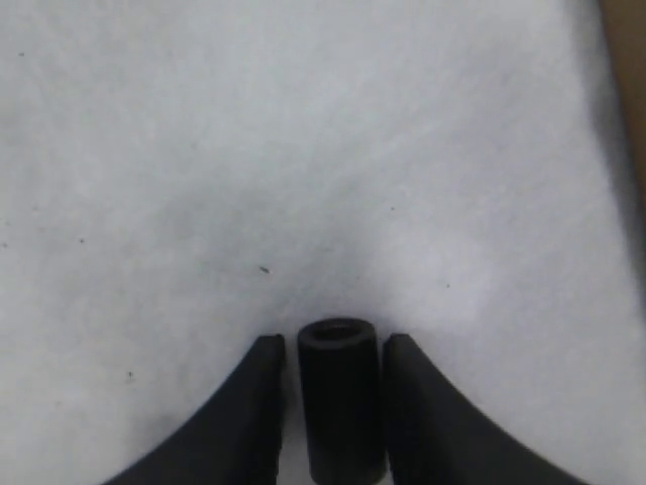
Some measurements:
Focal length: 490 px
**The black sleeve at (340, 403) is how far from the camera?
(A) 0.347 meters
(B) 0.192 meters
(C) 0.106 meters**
(C)

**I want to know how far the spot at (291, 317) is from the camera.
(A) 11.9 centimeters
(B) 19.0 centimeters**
(A)

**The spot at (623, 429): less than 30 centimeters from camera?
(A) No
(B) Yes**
(B)

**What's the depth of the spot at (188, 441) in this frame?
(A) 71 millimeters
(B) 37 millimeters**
(A)

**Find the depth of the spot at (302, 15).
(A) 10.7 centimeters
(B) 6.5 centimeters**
(A)

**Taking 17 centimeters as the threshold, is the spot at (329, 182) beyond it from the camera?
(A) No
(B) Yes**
(A)

